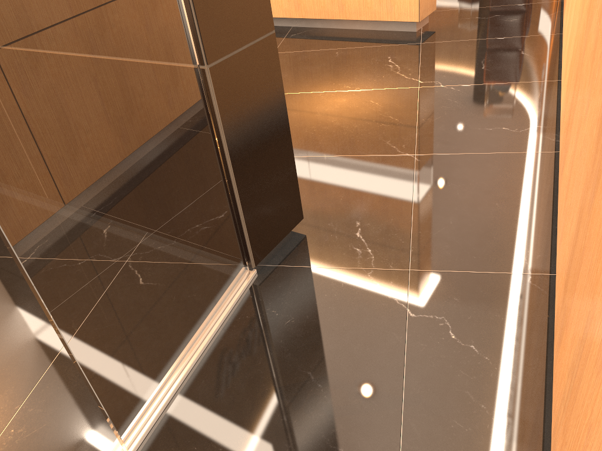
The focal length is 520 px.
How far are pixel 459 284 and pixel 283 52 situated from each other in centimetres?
341

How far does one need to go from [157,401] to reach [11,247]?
2.67 feet

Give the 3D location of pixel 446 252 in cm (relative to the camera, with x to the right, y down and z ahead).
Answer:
(63, 12, 224)

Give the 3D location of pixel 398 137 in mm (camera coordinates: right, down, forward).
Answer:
(591, -534, 3165)

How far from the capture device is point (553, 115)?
3.14 meters

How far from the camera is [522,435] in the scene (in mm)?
1536

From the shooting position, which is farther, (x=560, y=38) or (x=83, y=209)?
(x=560, y=38)

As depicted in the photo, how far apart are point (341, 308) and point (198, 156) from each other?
80 centimetres

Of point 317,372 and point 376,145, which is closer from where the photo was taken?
point 317,372

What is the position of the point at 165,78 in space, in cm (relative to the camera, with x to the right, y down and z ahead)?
(-41, -45, 159)

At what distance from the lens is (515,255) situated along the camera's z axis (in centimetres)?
217

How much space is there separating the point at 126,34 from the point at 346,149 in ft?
6.13

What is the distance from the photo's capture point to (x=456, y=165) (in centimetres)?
282

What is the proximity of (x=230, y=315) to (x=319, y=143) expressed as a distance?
1482mm

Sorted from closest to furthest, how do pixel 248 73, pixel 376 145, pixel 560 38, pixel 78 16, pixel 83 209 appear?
pixel 78 16
pixel 83 209
pixel 248 73
pixel 376 145
pixel 560 38

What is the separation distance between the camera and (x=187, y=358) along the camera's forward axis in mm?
1893

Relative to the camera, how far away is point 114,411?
156 centimetres

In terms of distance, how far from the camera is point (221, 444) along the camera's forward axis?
1639 mm

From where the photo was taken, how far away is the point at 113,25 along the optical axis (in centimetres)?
137

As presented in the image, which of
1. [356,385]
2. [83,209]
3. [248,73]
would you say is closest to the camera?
[83,209]

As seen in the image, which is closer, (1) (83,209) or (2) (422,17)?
(1) (83,209)

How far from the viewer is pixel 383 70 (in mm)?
4121

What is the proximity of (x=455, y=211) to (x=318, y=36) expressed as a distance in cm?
320
